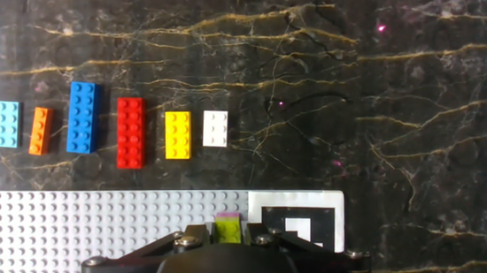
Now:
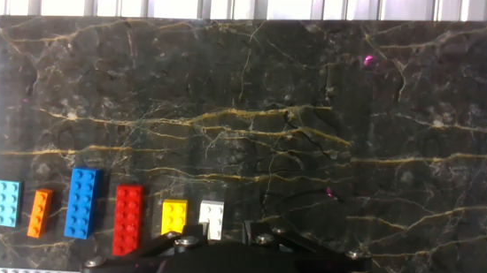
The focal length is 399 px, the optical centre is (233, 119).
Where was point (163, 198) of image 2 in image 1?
[165, 110]
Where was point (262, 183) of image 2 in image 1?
[266, 89]
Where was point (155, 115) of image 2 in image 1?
[152, 25]
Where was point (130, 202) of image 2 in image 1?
[132, 113]
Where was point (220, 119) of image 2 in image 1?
[219, 25]
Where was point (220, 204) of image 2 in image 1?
[224, 112]
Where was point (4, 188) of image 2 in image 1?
[4, 108]
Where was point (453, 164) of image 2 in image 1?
[465, 56]
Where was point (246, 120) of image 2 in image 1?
[246, 25]
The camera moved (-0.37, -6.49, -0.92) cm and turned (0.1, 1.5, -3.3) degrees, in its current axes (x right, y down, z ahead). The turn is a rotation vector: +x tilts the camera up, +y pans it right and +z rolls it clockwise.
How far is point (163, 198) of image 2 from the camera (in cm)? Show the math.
Same point in image 1: (165, 110)
Lens distortion: small
Without the rotation = (165, 110) rotated by (-0.1, -1.5, 3.3) degrees = (155, 106)
Disparity in y = 106 − 198 = -92 px
Pixels from centre = 106 − 119 = -13 px
Depth = (focal length × move down − pixels from centre × move ahead) ÷ disparity = (399 × (-6.49) − (-13) × (-0.92)) ÷ (-92) = (-2589.51 − 11.96) ÷ (-92) = -2601.47 ÷ (-92) = 28.3 cm
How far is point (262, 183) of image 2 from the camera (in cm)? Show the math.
Same point in image 1: (266, 89)
Lens distortion: small
Without the rotation = (266, 89) rotated by (-0.1, -1.5, 3.3) degrees = (257, 91)
Disparity in y = 91 − 183 = -92 px
Pixels from centre = 91 − 119 = -28 px
Depth = (focal length × move down − pixels from centre × move ahead) ÷ disparity = (399 × (-6.49) − (-28) × (-0.92)) ÷ (-92) = (-2589.51 − 25.76) ÷ (-92) = -2615.27 ÷ (-92) = 28.4 cm
